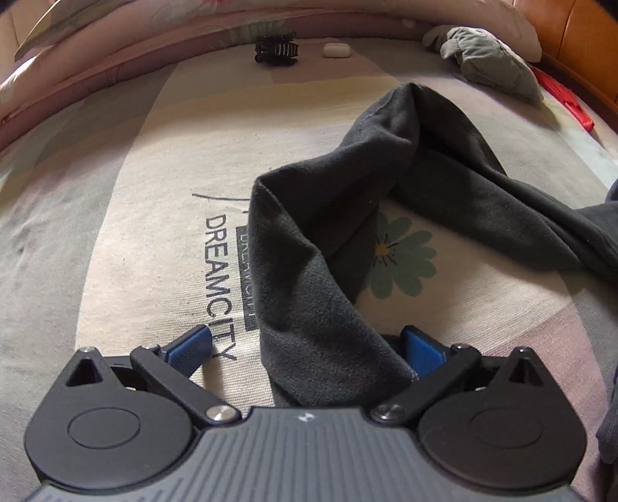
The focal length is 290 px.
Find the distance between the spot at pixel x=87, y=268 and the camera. About 17.4cm.
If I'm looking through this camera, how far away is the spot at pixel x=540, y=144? About 25.6cm from the camera.
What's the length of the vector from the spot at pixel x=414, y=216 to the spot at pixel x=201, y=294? 15.2cm
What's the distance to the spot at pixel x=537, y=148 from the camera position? About 25.0cm from the camera.
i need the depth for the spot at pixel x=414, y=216 19.4cm.
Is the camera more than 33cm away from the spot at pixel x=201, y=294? No.
